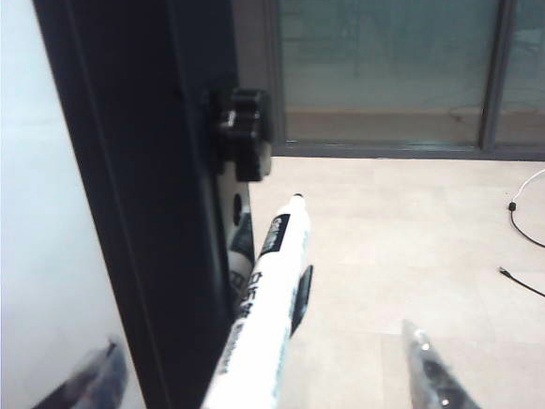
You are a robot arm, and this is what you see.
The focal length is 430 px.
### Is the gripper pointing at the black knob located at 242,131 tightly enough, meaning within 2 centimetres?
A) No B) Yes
A) No

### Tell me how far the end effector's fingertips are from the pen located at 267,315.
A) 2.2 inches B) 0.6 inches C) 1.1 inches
B) 0.6 inches

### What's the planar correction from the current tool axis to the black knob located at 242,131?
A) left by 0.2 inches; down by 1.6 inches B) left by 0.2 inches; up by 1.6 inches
B) left by 0.2 inches; up by 1.6 inches

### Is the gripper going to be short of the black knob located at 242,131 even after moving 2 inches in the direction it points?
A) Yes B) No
B) No

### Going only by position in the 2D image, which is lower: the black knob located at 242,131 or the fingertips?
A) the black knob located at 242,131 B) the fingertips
B) the fingertips

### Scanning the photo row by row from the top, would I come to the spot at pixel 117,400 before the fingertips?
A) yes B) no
B) no

